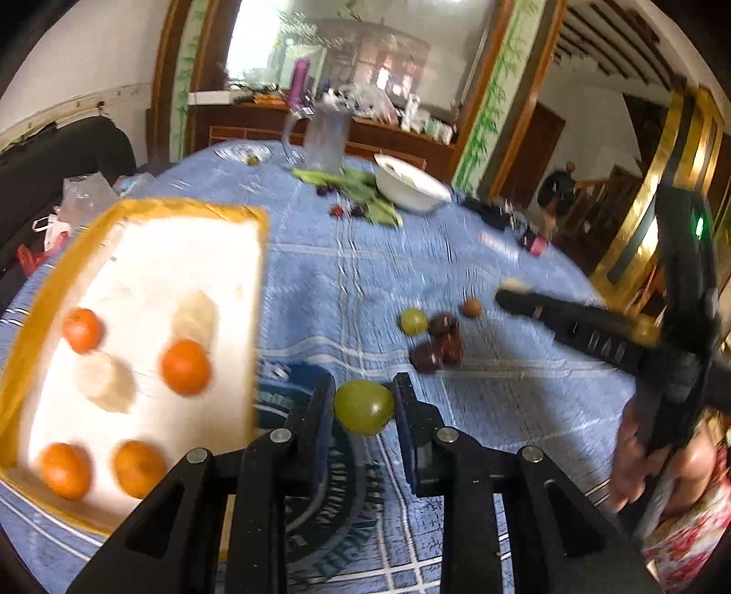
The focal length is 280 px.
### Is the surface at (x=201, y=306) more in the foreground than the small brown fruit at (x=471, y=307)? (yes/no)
Yes

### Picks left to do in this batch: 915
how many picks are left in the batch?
There are 915 picks left.

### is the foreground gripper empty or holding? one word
Holding

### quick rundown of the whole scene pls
A table with a blue denim-look cover sits in a room, with small fruit-like items, green leaves, a white bowl and a clear jug on it. A yellow-edged tray on the left has orange and pale round items in it. Black gripper jaws are in the foreground, and a hand is visible on the right near another black device.

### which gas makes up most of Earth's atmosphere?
Nitrogen makes up most of Earth's atmosphere.

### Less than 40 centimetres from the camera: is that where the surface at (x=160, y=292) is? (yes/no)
Yes

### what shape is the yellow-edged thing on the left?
It's roughly rectangular with rounded corners.

